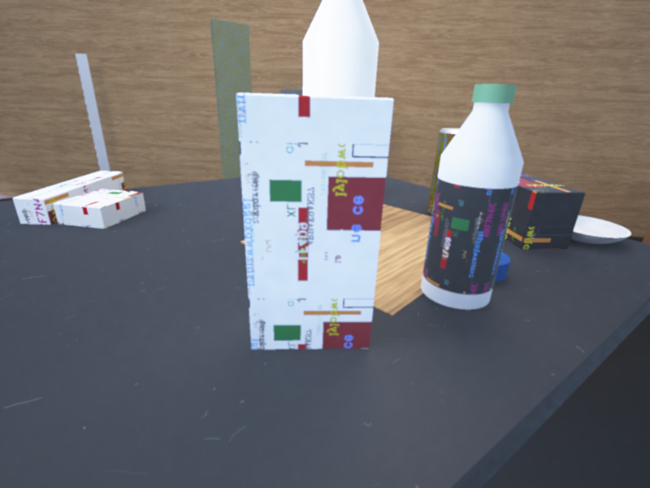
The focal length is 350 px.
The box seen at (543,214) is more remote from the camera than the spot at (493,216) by 154 mm.
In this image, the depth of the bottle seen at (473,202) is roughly 277 mm.
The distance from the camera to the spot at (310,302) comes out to 242 mm.
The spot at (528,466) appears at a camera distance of 1106 mm.
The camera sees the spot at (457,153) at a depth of 278 mm.
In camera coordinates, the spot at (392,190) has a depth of 726 mm.
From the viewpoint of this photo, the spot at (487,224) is 282 mm away.
